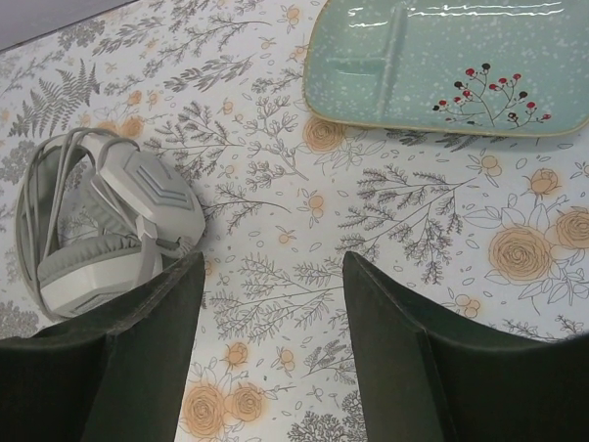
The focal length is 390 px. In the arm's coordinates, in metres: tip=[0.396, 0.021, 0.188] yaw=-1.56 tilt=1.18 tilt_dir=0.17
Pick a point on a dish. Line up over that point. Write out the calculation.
Dish: pixel (432, 61)
Spot straight below the gripper: (352, 292)
Error right in the image ≈ 0.079 m
Error up in the image ≈ 0.185 m
Image right, in the arm's axes = (cos(yaw), sin(yaw)) = (cos(-1.56), sin(-1.56)) = (0.011, -1.000)
Image up, in the arm's axes = (-sin(yaw), cos(yaw)) = (1.000, 0.011)
Move = error right × image right + error up × image up = 0.079 × (0.011, -1.000) + 0.185 × (1.000, 0.011) = (0.186, -0.077) m
Target = tip + move = (0.396, 0.021) + (0.186, -0.077) = (0.582, -0.056) m
Length of the move = √(0.186² + (-0.077)²) = 0.201 m
Lined up before moving (within 0.02 m)? 0.201 ≥ 0.02, so no
